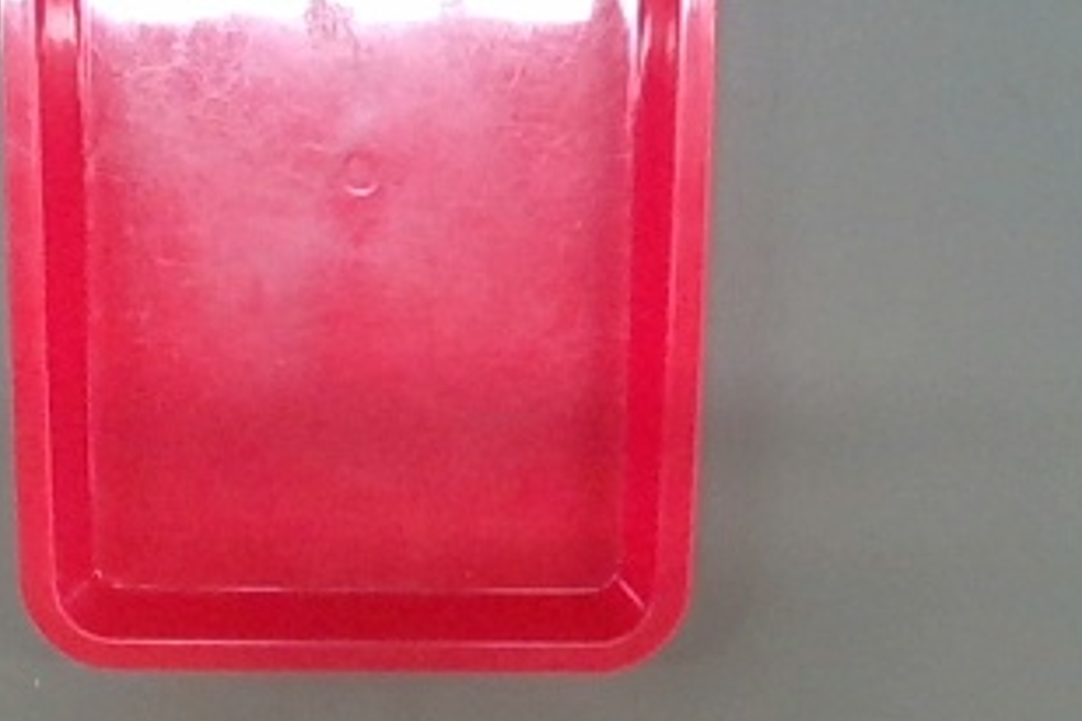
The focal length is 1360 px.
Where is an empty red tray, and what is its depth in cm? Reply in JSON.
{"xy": [36, 218], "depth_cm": 51.0}
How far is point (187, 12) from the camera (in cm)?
52.7
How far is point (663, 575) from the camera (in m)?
0.542
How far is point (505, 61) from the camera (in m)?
0.531
